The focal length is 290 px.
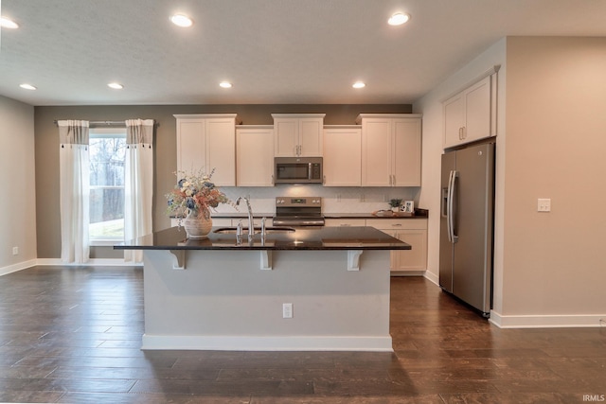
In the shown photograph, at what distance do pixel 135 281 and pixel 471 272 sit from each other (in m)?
4.29

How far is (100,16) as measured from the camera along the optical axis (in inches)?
92.3

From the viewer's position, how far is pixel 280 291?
7.60 feet

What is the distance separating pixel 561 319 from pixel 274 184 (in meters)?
3.73

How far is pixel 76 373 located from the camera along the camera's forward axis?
202 centimetres

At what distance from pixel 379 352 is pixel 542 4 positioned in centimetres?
297

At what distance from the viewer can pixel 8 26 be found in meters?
2.47

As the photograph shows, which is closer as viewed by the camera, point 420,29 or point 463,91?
point 420,29

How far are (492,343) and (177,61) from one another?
4.15 m

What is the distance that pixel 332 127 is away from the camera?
457 cm

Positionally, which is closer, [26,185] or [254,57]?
[254,57]

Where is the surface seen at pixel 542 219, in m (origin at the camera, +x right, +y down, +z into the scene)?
(2.26, 0.17, 2.70)

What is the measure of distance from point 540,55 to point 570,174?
1150mm

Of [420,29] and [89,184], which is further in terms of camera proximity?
[89,184]

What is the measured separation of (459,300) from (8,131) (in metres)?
6.87

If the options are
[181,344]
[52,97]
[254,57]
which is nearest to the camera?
[181,344]

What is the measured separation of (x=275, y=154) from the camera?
4523mm

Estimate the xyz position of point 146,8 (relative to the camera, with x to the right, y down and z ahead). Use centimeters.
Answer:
(-122, -151, 222)

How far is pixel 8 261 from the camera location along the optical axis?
4445 mm

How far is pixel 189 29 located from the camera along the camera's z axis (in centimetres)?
252

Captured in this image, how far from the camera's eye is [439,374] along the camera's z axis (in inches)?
78.7

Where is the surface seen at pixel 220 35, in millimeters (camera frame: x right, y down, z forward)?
(-761, -1531, 2619)

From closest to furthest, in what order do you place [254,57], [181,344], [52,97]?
1. [181,344]
2. [254,57]
3. [52,97]
